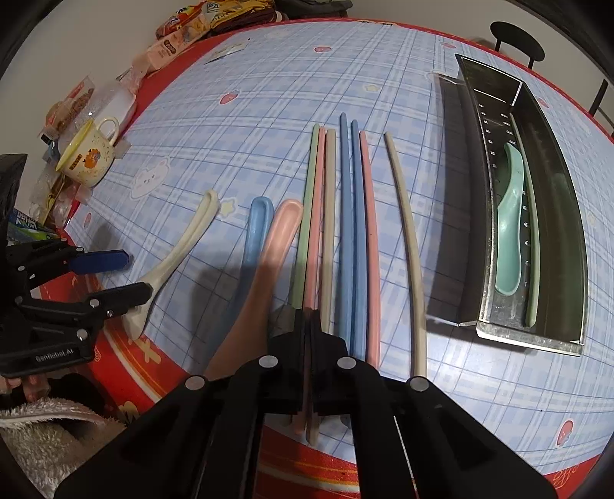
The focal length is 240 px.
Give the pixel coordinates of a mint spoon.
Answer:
(510, 230)

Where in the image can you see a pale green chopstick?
(535, 245)

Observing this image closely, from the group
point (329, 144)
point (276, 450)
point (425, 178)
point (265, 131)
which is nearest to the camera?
point (276, 450)

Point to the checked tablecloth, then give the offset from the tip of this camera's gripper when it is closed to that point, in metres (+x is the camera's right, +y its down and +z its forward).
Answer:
[268,100], offset (-0.042, -0.207, 0.088)

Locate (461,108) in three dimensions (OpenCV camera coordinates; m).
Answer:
(0.159, -0.150, 0.167)

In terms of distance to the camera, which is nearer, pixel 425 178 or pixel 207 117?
pixel 425 178

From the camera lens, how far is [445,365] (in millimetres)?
109

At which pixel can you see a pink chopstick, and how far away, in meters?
(316, 214), 0.155 meters

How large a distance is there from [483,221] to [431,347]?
3.04 inches

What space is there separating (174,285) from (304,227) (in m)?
0.111

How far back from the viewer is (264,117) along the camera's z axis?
206 mm

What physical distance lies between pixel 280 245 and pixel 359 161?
8.5 cm

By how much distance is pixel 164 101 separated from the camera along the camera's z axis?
29.7cm

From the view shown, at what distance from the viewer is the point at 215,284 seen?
157 mm

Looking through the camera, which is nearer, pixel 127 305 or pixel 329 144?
pixel 127 305

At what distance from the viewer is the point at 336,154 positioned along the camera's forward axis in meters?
0.172

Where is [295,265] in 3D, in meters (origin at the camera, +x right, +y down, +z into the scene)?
(-0.006, 0.007, 0.149)

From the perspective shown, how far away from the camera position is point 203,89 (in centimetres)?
27.0

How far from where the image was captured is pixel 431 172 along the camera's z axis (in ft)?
0.493

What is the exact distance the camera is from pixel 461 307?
116 millimetres

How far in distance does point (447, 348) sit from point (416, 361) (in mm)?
21
